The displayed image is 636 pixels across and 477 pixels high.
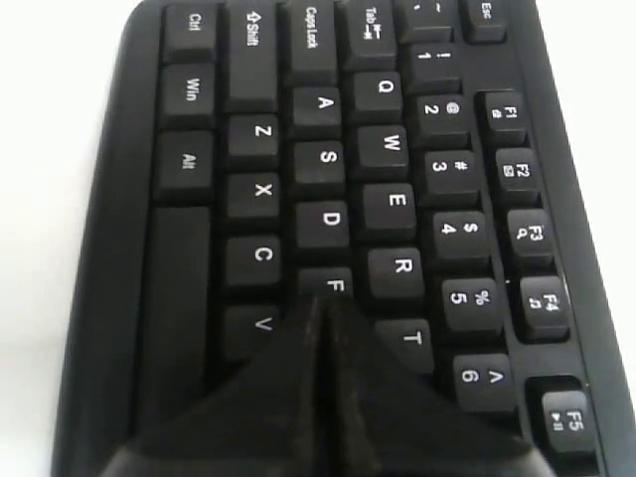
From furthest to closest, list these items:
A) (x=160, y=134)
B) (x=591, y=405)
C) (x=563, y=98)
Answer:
(x=563, y=98) > (x=160, y=134) > (x=591, y=405)

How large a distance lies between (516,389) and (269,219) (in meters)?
0.08

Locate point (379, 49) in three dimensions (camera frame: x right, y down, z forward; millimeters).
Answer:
(19, -53, 155)

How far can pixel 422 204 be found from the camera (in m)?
0.14

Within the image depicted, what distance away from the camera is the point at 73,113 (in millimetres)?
164

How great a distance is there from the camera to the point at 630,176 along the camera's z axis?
16.9 centimetres

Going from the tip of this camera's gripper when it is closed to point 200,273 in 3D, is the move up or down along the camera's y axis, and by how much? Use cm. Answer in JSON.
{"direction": "up", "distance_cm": 1.9}

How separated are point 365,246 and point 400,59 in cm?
6.3

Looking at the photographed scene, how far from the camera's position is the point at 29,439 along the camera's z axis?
0.13m

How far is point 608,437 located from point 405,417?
0.09m

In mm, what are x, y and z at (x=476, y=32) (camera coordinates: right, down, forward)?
(51, -60, 158)

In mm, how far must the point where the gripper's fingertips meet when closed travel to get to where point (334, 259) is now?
26

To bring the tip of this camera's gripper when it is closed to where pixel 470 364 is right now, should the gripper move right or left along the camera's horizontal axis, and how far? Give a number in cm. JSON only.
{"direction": "right", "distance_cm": 3.7}

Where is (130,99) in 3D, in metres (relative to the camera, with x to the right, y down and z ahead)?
(-0.057, -0.036, 0.151)

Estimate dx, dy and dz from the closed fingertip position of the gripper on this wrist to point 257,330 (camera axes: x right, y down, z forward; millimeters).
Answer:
(-17, -5, 5)

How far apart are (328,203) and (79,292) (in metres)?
0.07

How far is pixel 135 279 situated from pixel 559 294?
0.11 meters

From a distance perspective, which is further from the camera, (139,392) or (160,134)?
(160,134)

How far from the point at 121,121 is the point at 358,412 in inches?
4.67

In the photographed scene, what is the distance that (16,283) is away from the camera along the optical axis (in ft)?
0.48

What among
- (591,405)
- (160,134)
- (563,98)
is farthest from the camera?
(563,98)

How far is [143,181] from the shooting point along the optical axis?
0.465 feet

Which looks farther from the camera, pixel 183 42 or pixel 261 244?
pixel 183 42

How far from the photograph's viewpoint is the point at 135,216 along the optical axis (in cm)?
13.8

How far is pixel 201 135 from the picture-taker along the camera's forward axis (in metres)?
0.14

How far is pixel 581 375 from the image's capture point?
0.13 meters
